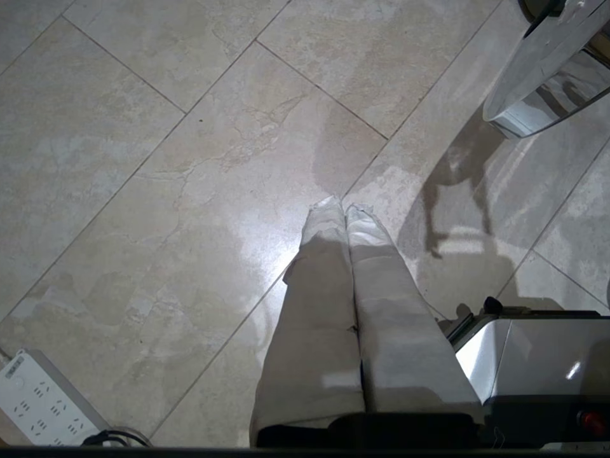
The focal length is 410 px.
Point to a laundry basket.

I can't find the laundry basket in this picture.

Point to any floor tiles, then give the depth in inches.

[152, 158], 31.9 inches

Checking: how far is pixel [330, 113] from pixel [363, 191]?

6.6 inches

